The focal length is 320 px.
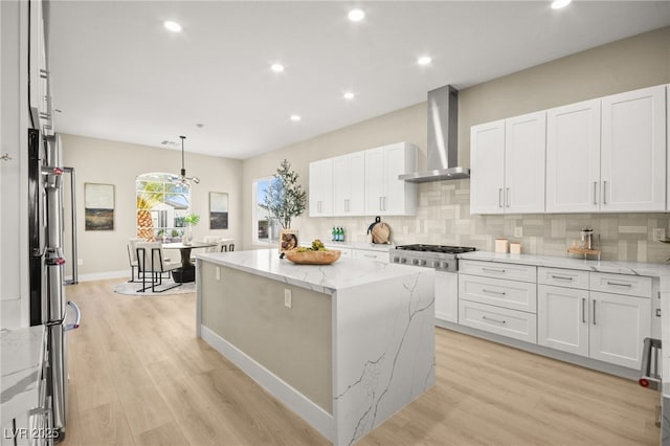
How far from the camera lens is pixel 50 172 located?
62.1 inches

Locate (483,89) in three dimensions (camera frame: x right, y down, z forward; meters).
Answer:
(1.80, -1.62, 3.94)

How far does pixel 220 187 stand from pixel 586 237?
7.62 m

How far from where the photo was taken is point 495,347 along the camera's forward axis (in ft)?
10.5

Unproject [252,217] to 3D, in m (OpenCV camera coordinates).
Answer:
(-2.16, -0.15, 8.49)

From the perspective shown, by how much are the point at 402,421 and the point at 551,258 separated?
2.23 meters

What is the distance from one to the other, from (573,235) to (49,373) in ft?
14.0

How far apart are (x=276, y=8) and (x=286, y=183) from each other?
13.6 feet

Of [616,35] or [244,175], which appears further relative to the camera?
[244,175]

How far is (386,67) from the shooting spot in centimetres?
355

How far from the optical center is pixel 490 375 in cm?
260

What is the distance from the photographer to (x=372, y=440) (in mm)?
1845

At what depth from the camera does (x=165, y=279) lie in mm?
6477

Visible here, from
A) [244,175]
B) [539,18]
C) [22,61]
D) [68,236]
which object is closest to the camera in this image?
[22,61]

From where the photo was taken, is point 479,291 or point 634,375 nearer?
point 634,375

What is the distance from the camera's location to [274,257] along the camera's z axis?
304 cm

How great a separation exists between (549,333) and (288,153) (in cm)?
576

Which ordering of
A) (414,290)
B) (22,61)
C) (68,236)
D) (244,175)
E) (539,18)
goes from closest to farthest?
(22,61)
(414,290)
(539,18)
(68,236)
(244,175)

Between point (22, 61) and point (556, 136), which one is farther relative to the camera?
point (556, 136)

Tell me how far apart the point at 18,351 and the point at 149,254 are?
4.97m

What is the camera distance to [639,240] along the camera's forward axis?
2900mm

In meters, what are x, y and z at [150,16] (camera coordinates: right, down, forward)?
(-1.52, -1.70, 2.67)

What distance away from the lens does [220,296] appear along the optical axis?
3090mm
